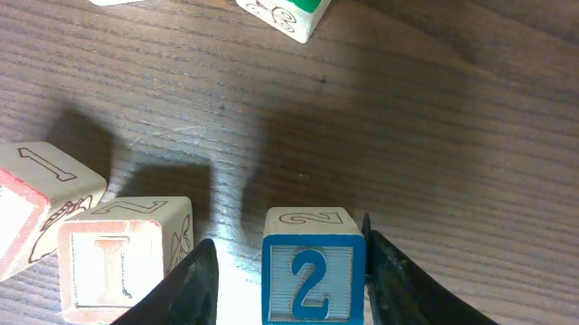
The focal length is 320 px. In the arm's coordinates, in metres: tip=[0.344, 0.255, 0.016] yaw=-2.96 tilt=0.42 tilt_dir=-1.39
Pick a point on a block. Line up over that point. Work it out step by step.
Block: pixel (38, 188)
Spot straight below the gripper: (282, 264)
Gap right in the picture ≈ -0.070 m
Gap up in the picture ≈ 0.023 m
Picture right, in the arm's axes = (cos(yaw), sin(yaw)) = (cos(-2.96), sin(-2.96)) = (-0.984, -0.181)
Picture up, in the arm's axes = (-sin(yaw), cos(yaw)) = (0.181, -0.984)
Move = gap right · picture right + gap up · picture up = -0.070 · (-0.984, -0.181) + 0.023 · (0.181, -0.984) = (0.073, -0.010) m
Target = tip + move = (0.344, 0.255) + (0.073, -0.010) = (0.417, 0.245) m
Distance to move = √(0.073² + (-0.010)²) = 0.074 m
Lined up to begin with (within 0.02 m)? 0.074 ≥ 0.02, so no
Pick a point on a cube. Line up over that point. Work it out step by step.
Cube: pixel (126, 242)
Spot straight below the gripper: (282, 264)
Gap right in the picture ≈ -0.044 m
Gap up in the picture ≈ 0.008 m
Picture right, in the arm's axes = (cos(yaw), sin(yaw)) = (cos(-2.96), sin(-2.96)) = (-0.984, -0.181)
Picture up, in the arm's axes = (-sin(yaw), cos(yaw)) = (0.181, -0.984)
Move = gap right · picture right + gap up · picture up = -0.044 · (-0.984, -0.181) + 0.008 · (0.181, -0.984) = (0.045, 0.000) m
Target = tip + move = (0.344, 0.255) + (0.045, 0.000) = (0.389, 0.255) m
Distance to move = √(0.045² + 0.000²) = 0.045 m
Lined up to begin with (within 0.02 m)? 0.045 ≥ 0.02, so no
